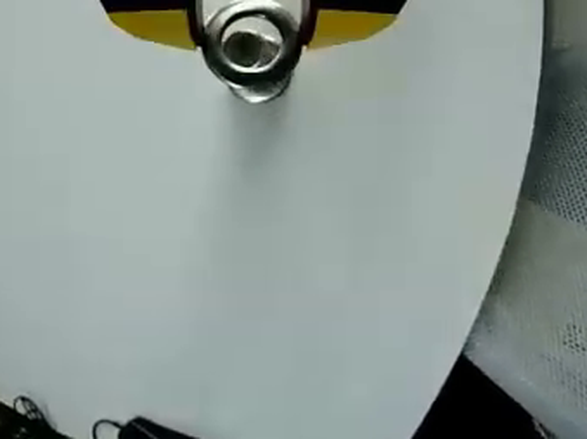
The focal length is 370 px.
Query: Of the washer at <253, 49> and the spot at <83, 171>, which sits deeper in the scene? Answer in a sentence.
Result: That's the spot at <83, 171>.
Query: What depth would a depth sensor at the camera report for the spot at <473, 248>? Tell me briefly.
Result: 221 millimetres from the camera.
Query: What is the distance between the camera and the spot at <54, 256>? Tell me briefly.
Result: Maybe 227 millimetres.
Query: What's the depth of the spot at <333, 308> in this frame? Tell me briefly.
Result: About 233 millimetres from the camera.
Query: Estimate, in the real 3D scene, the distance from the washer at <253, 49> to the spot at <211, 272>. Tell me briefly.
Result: approx 145 millimetres
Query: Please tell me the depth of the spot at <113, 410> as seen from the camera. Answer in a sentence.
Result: The depth is 267 millimetres.
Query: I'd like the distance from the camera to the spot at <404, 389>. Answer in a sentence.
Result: The camera is 253 millimetres from the spot at <404, 389>.
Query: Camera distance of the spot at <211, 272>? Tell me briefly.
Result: Roughly 227 millimetres.
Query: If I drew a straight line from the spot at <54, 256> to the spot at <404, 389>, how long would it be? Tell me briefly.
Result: Estimated: 282 millimetres.
